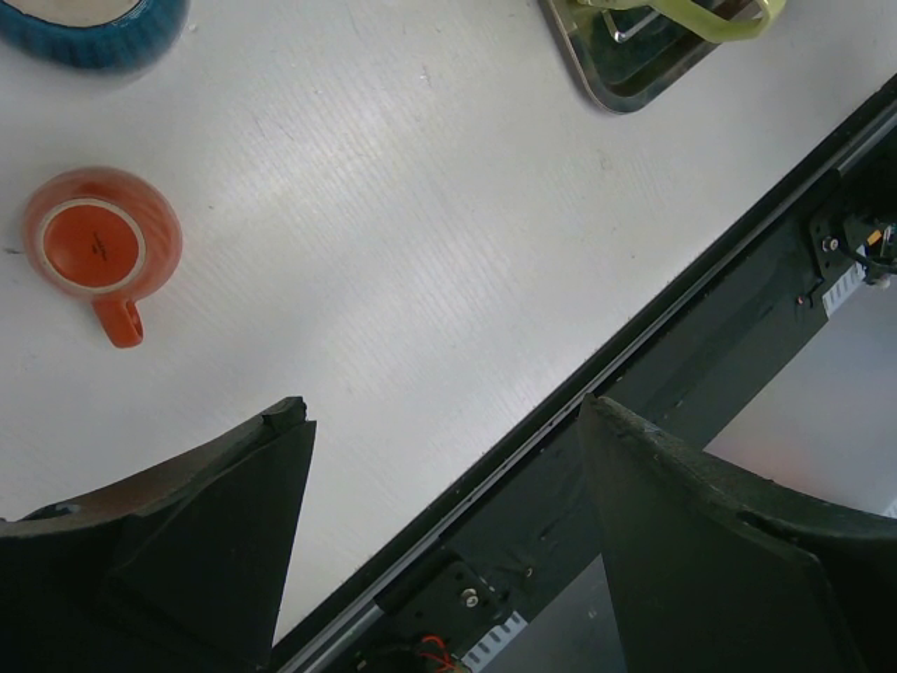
Operator: Pushing the red mug @ column 101, row 234 from its right side in the image, would it travel toward the middle or the edge of the photo?
[1] the middle [2] the edge
Robot: [2] the edge
Operator: If a crop mistakenly cut the yellow mug @ column 723, row 31 out of the photo, which half was removed, left or right?
[1] right [2] left
Robot: [1] right
Operator: Reading the image from right to left, which do you come to first, the red mug @ column 101, row 234 or the yellow mug @ column 723, row 31?
[1] the red mug [2] the yellow mug
Robot: [2] the yellow mug
